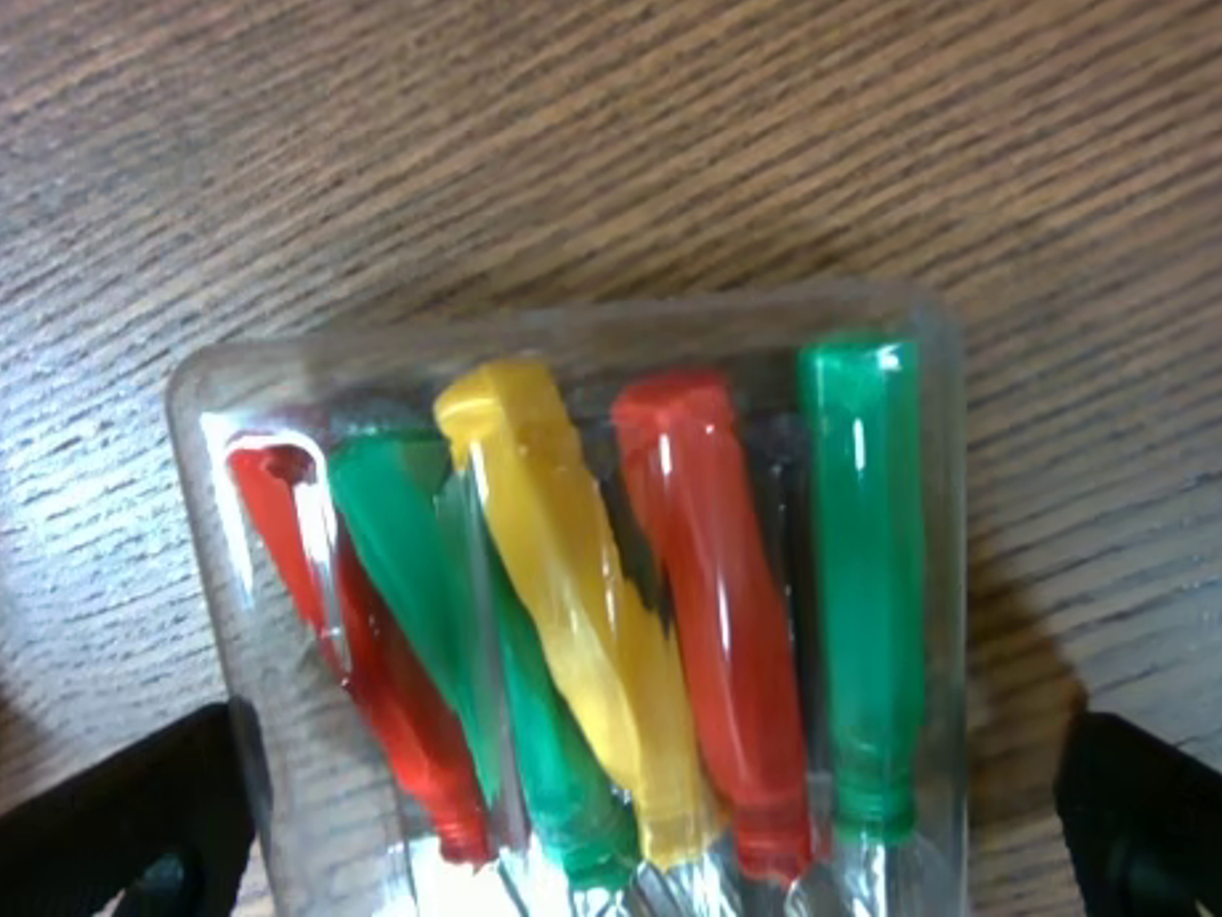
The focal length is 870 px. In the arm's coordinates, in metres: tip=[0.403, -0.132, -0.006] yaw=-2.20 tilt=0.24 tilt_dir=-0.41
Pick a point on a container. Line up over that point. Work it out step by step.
Container: at (577, 527)
Going straight down, the gripper lands at: (659, 752)
Gap right in the picture ≈ -0.007 m
Gap up in the picture ≈ 0.030 m
Picture right, in the arm's axes = (cos(yaw), sin(yaw)) = (cos(-2.20), sin(-2.20)) = (-0.589, -0.808)
Picture up, in the arm's axes = (-sin(yaw), cos(yaw)) = (0.808, -0.589)
Move = gap right * picture right + gap up * picture up = -0.007 * (-0.589, -0.808) + 0.030 * (0.808, -0.589) = (0.028, -0.012) m
Goal = tip + move = (0.403, -0.132) + (0.028, -0.012) = (0.431, -0.144) m
Distance to move = sqrt(0.028^2 + (-0.012)^2) = 0.030 m
Lined up already (within 0.02 m)? 0.030 >= 0.02, so no
